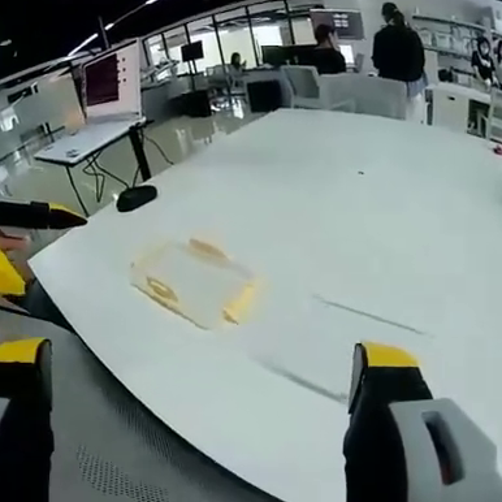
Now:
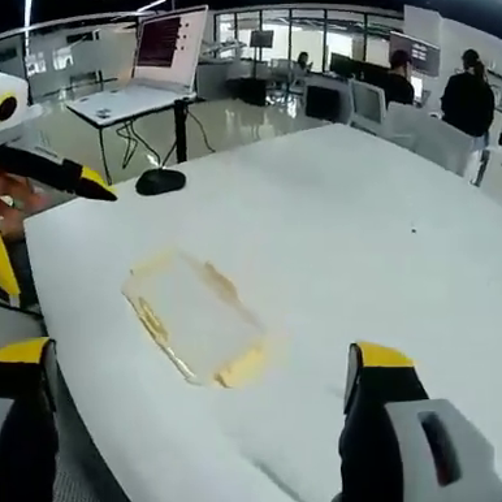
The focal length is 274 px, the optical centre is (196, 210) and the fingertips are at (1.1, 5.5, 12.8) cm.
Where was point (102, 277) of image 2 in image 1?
[111, 278]
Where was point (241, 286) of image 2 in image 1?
[226, 249]
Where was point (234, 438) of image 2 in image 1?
[249, 356]
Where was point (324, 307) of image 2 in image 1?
[299, 247]
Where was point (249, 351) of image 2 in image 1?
[244, 289]
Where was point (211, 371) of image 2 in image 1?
[219, 314]
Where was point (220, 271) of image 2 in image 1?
[204, 241]
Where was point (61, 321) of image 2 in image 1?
[84, 318]
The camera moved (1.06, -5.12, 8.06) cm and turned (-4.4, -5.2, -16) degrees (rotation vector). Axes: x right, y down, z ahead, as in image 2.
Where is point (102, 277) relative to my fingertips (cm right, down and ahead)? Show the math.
Match in image 1: (111, 278)
Lens distortion: small
Corrected for the turn = (111, 278) rotated by (4.4, 5.2, 16) degrees = (126, 233)
Shift in y = 233 - 277 = -44 px
Pixels from centre = 233 - 210 = 23 px
Depth = (focal length * move down - pixels from centre * move ahead) / shift = (274 * (-5.12) - 23 * 8.06) / (-44) = (-1402.88 - 185.38) / (-44) = -1588.26 / (-44) = 36.1 cm
Right of the camera ≈ -13.3 cm
Down from the camera ≈ 9.4 cm
From the fingertips = (right, down, depth) - fingertips = (-13.3, 9.4, 36.1) - (1.1, 5.5, 12.8) = (-14.4, 3.9, 23.3) cm
Between the fingers? no
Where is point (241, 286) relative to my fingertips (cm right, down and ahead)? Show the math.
Match in image 1: (226, 249)
Lens distortion: small
Corrected for the turn = (226, 249) rotated by (4.4, 5.2, 16) degrees = (242, 239)
Shift in y = 239 - 286 = -47 px
Pixels from centre = 239 - 210 = 29 px
Depth = (focal length * move down - pixels from centre * move ahead) / shift = (274 * (-5.12) - 29 * 8.06) / (-47) = (-1402.88 - 233.74) / (-47) = -1636.62 / (-47) = 34.8 cm
Right of the camera ≈ 5.9 cm
Down from the camera ≈ 10.0 cm
From the fingertips = (right, down, depth) - fingertips = (5.9, 10.0, 34.8) - (1.1, 5.5, 12.8) = (4.8, 4.5, 22.0) cm
Between the fingers? no
